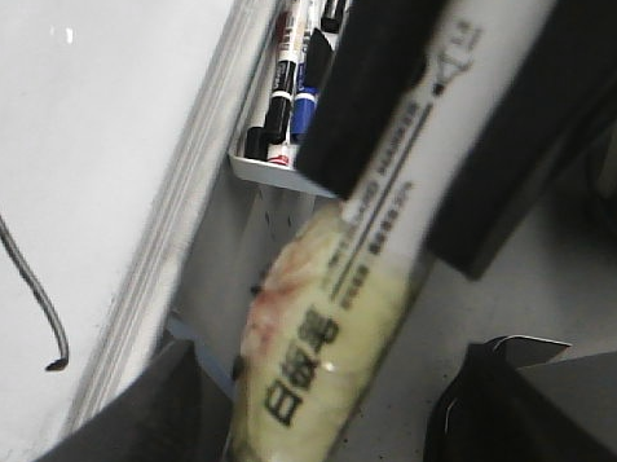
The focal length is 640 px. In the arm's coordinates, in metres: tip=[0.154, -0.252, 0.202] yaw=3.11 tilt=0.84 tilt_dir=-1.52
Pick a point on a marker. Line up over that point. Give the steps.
Marker: at (274, 127)
Spot straight below the gripper: (327, 387)
Error right in the picture ≈ -0.054 m
Error up in the picture ≈ 0.226 m
Picture right, in the arm's axes = (cos(yaw), sin(yaw)) = (cos(3.11), sin(3.11)) = (-1.000, 0.032)
Picture up, in the arm's axes = (-sin(yaw), cos(yaw)) = (-0.032, -1.000)
Move = error right · picture right + error up · picture up = -0.054 · (-1.000, 0.032) + 0.226 · (-0.032, -1.000) = (0.047, -0.228) m
Target = tip + move = (0.154, -0.252) + (0.047, -0.228) = (0.201, -0.480) m
Length of the move = √(0.047² + (-0.228)²) = 0.233 m
Lined up before moving (within 0.02 m)? 0.233 ≥ 0.02, so no
